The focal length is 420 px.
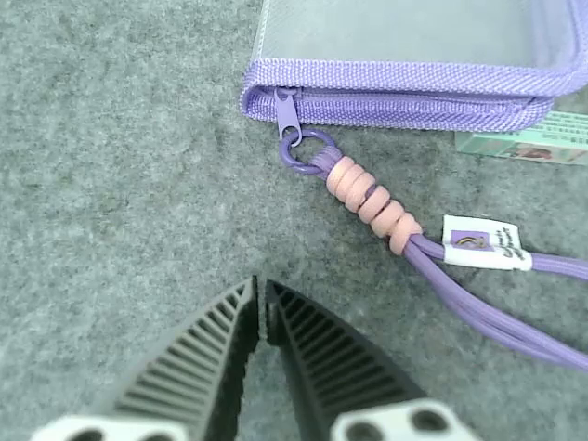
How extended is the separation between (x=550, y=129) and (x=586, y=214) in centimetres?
4.1

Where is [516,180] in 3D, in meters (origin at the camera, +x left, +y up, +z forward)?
(-0.094, 0.017, 0.179)

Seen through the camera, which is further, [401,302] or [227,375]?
[401,302]

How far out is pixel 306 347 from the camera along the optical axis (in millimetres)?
99

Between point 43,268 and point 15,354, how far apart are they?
1.20 inches

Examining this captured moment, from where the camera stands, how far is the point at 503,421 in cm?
15.1

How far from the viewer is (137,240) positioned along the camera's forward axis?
159 millimetres

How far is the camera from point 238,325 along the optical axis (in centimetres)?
10.7

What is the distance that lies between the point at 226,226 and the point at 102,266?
4.8 cm

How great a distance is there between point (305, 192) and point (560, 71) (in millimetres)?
99

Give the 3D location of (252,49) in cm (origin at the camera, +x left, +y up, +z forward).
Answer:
(1.9, 7.7, 18.9)

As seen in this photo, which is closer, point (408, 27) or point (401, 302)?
point (401, 302)

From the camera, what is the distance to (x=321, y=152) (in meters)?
0.172

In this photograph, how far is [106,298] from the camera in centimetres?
15.2

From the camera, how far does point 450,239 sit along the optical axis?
0.166m

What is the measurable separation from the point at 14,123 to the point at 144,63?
5.7cm

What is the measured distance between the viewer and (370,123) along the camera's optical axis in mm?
171

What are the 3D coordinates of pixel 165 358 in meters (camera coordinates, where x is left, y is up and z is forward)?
(0.029, -0.031, 0.094)

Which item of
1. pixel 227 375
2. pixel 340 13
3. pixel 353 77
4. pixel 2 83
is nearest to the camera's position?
pixel 227 375

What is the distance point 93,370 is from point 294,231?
87 millimetres

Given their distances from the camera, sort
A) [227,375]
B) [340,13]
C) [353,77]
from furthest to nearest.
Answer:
[340,13] → [353,77] → [227,375]

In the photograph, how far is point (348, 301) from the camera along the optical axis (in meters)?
0.158
